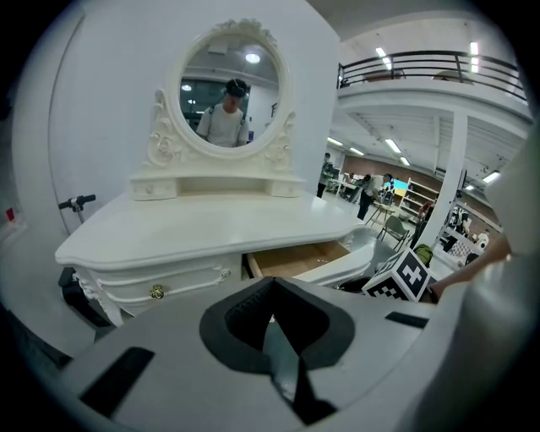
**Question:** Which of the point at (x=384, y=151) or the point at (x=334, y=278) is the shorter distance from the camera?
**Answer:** Of the point at (x=384, y=151) and the point at (x=334, y=278), the one in front from the camera's view is the point at (x=334, y=278).

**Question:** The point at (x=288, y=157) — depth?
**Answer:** Looking through the camera, the point at (x=288, y=157) is about 61.7 centimetres away.

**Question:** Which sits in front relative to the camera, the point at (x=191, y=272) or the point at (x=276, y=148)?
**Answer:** Of the point at (x=276, y=148) and the point at (x=191, y=272), the one nearer the lens is the point at (x=191, y=272).

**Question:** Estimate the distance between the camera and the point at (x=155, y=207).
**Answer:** Relative to the camera, the point at (x=155, y=207) sits at a depth of 32.4 centimetres.

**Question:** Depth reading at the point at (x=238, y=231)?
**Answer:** The depth of the point at (x=238, y=231) is 28.8 centimetres.

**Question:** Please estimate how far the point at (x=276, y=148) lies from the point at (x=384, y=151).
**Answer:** Measured point to point, the point at (x=276, y=148) and the point at (x=384, y=151) are 559.1 centimetres apart.

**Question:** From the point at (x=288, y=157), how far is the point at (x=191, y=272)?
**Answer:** The point at (x=288, y=157) and the point at (x=191, y=272) are 62.6 centimetres apart.

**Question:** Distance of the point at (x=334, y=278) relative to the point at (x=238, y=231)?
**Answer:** The point at (x=334, y=278) lies at a distance from the point at (x=238, y=231) of about 24.8 centimetres.

